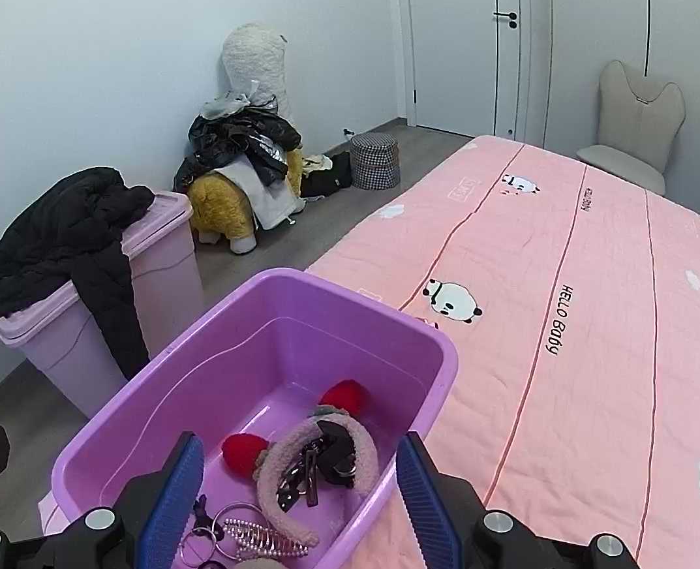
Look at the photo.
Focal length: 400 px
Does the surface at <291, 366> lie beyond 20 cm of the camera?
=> Yes
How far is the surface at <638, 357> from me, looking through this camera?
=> 59.8 cm
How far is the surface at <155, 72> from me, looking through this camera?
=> 133.3 cm
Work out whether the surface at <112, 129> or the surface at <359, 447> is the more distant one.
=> The surface at <112, 129>
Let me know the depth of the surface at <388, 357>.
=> 44.8 cm
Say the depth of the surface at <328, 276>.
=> 76.8 cm
